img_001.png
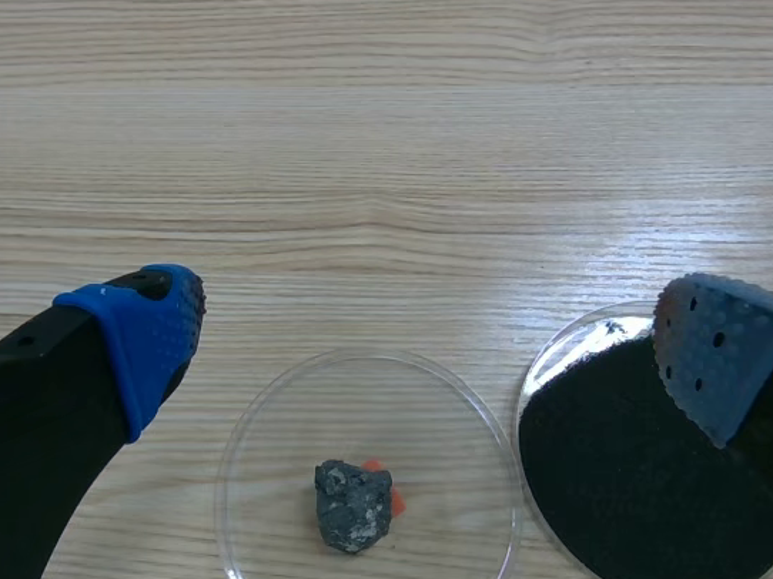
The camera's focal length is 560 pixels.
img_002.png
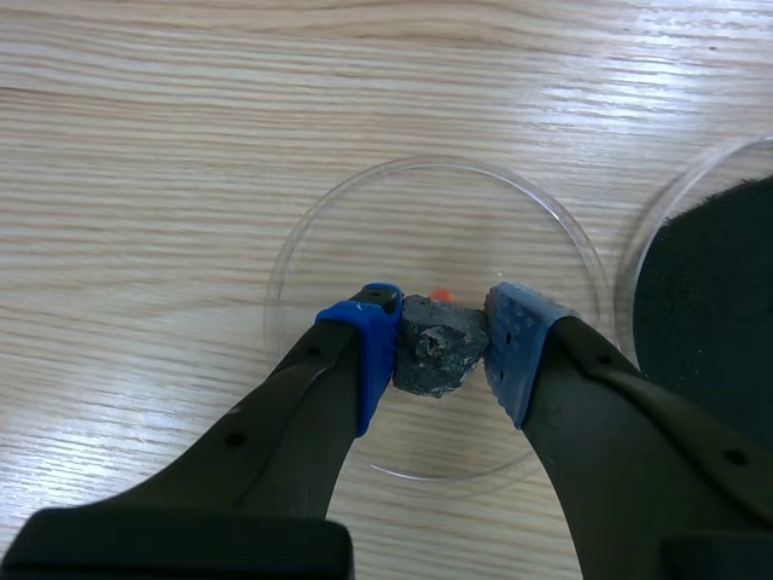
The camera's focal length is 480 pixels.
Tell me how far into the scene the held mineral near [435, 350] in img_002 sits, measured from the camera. 13.0 cm
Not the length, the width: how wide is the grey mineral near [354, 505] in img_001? 2.2 cm
